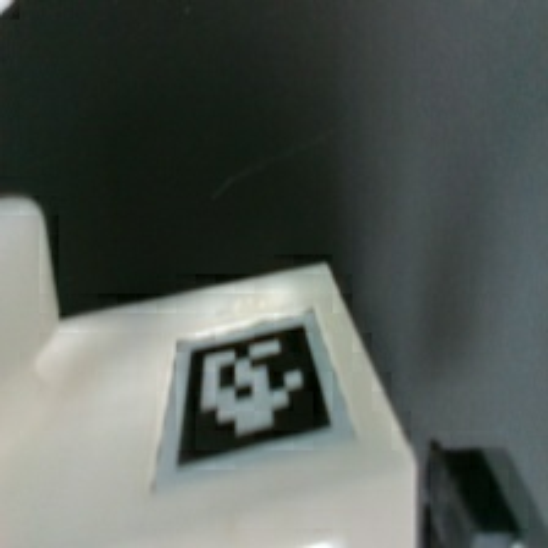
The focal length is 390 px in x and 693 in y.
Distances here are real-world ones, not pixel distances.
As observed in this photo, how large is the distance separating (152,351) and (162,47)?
0.035 m

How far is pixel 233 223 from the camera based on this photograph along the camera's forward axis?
0.285 feet

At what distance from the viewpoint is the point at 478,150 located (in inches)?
3.53

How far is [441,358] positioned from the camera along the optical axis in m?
0.096

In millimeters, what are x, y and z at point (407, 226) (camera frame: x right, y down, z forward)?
(30, -6, 91)

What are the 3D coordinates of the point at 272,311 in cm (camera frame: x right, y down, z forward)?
(-0.1, 0.5, 7.8)

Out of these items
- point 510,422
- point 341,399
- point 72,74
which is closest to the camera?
point 341,399

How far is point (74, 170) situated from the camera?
0.268 ft

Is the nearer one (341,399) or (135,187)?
(341,399)

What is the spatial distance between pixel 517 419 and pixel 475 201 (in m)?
0.036

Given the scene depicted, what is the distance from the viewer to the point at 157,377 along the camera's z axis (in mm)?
68

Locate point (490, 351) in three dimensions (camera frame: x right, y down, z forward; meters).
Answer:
(0.053, 0.011, 0.097)

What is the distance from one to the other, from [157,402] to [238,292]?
27 millimetres

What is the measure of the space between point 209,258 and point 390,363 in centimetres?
4.7

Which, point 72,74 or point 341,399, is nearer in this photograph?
point 341,399

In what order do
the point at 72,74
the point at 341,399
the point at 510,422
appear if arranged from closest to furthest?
the point at 341,399
the point at 72,74
the point at 510,422

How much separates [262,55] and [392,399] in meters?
0.057

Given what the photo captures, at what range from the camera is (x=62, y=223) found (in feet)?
0.273

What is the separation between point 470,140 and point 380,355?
0.035 m

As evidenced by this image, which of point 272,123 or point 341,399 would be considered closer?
point 341,399

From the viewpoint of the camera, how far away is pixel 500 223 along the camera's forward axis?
92mm

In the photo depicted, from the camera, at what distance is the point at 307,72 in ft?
0.273

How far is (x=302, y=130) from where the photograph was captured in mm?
85
